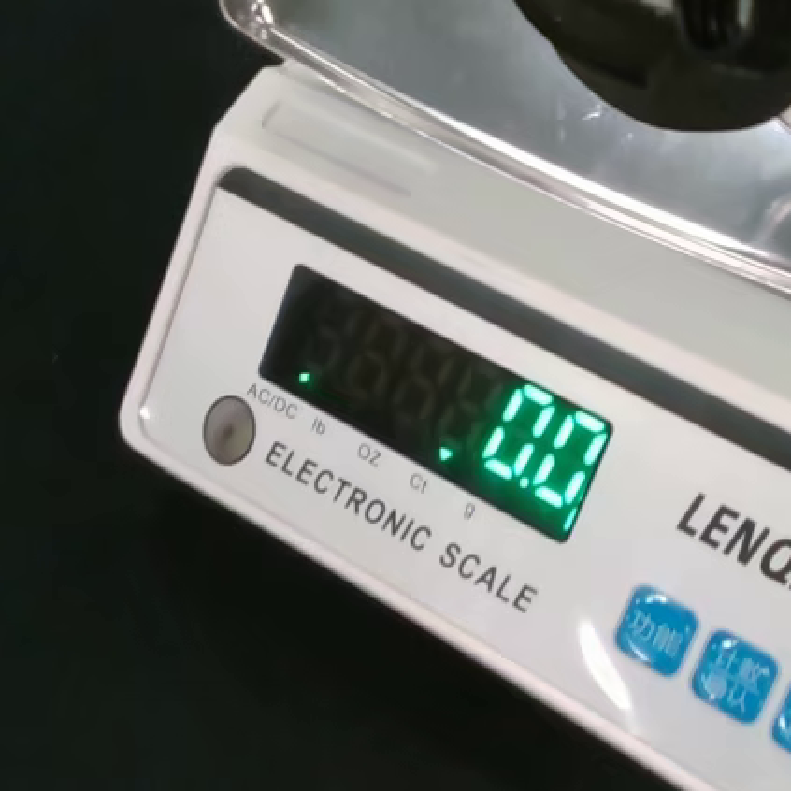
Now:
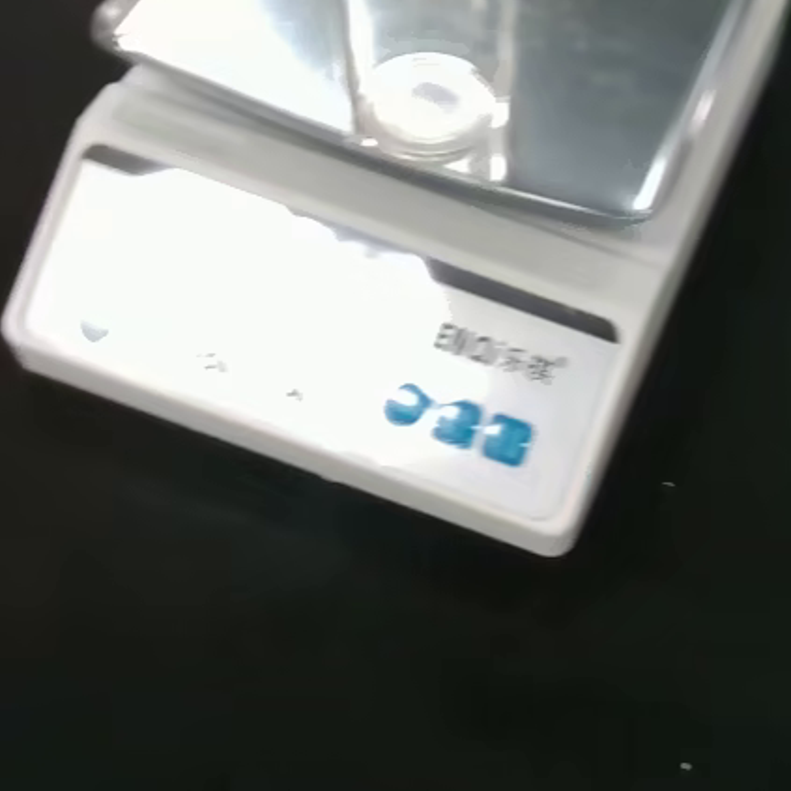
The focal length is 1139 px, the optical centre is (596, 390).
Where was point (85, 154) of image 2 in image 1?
[221, 180]
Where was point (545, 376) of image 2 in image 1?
out of view
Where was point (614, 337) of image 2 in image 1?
out of view
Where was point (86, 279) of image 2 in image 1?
[219, 367]
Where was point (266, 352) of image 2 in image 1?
[449, 510]
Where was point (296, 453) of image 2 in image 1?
[486, 665]
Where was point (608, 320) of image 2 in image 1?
out of view
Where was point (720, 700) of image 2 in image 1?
out of view
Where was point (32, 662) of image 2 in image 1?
out of view
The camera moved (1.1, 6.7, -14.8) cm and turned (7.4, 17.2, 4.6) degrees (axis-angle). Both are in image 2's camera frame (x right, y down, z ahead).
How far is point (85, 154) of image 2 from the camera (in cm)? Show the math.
Same point in image 1: (221, 180)
Lens distortion: small
Corrected for the turn = (221, 180) rotated by (-7.4, -17.2, -4.6) degrees = (-217, 359)
Shift in x = -217 − 85 = -302 px
Pixels from centre = -217 − 596 = -813 px
Depth = (focal length × move right − pixels from centre × move ahead) / shift = (1139 × 1.1 − (-813) × (-14.8)) / (-302) = (1252.9 − 12032.4) / (-302) = -10779.5 / (-302) = 35.7 cm
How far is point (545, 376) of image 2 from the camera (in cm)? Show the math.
Same point in image 1: out of view, so can't triangulate
Depth ≈ 34.0 cm
